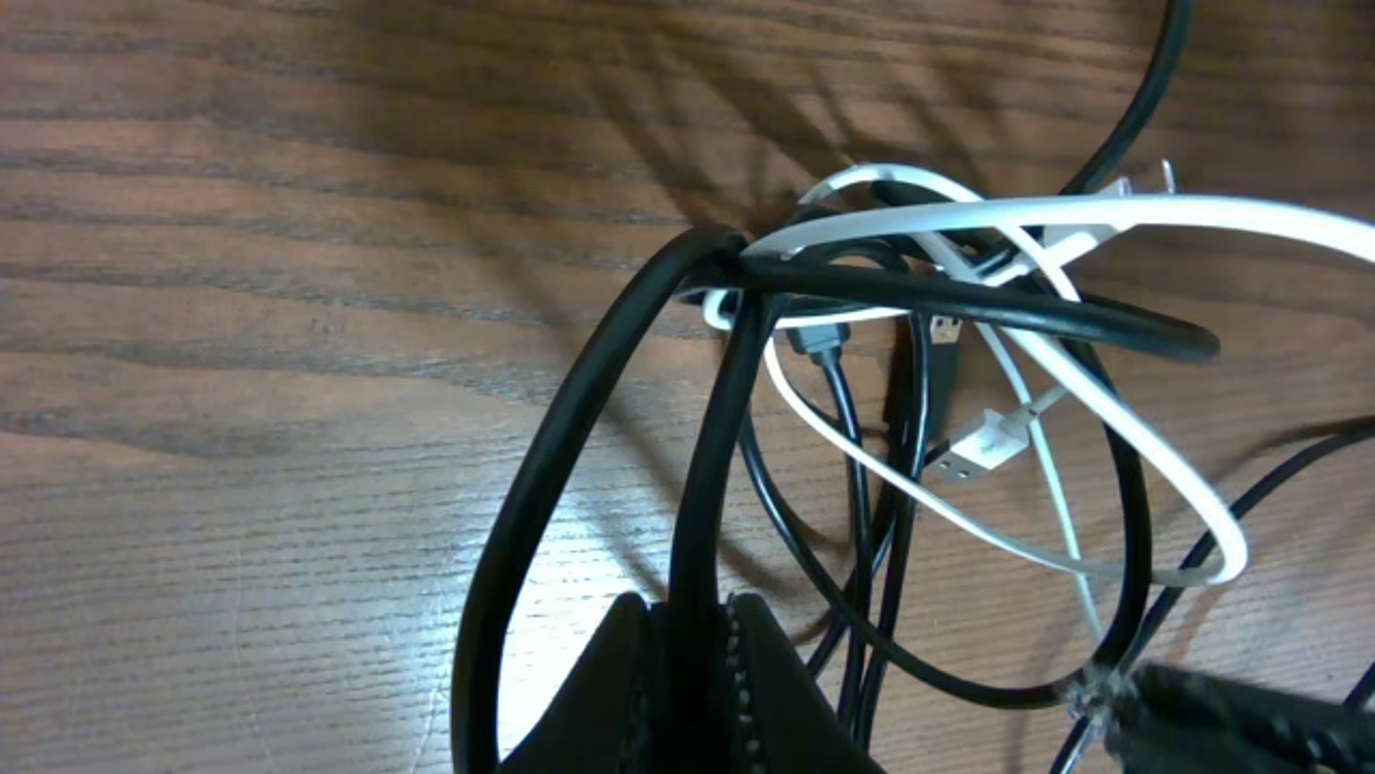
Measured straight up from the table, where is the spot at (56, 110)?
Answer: Around 0.0 cm
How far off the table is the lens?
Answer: Around 16.4 cm
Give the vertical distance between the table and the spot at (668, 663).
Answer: Around 9.4 cm
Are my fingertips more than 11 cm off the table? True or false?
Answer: False
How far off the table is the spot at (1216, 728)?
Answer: Around 9.6 cm
